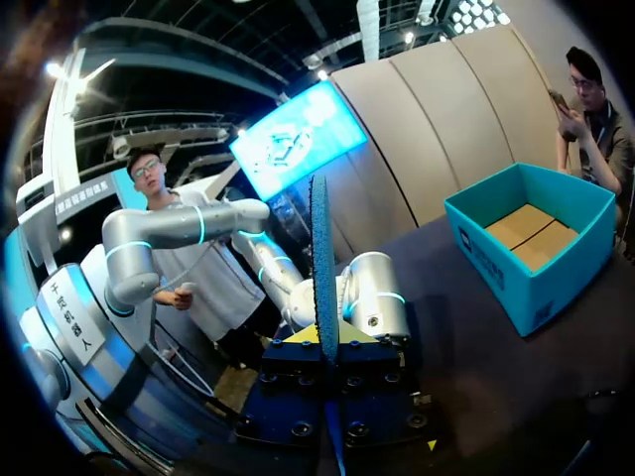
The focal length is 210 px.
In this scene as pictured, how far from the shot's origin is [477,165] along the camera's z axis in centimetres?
161.8

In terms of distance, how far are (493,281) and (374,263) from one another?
24.2 cm

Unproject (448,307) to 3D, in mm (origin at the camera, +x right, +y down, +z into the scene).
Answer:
(245, 134, 373)

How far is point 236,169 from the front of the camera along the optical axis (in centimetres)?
219.4

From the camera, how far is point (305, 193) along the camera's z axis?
2.17 metres

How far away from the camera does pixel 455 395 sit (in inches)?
8.34

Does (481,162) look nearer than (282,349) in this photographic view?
No

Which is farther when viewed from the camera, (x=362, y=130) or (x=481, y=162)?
(x=481, y=162)

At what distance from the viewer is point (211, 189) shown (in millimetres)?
2243

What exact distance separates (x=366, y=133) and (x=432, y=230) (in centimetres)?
125.3

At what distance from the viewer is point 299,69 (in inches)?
174.87

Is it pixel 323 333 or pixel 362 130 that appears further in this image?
pixel 362 130

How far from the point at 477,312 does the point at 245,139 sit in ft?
6.26

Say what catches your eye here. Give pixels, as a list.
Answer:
- insole (322, 249)

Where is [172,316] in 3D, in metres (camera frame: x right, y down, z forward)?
(-1.629, 0.745, 1.579)

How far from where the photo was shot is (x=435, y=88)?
139.6 cm

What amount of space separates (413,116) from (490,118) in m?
0.88

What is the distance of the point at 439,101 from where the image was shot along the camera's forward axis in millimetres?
1453
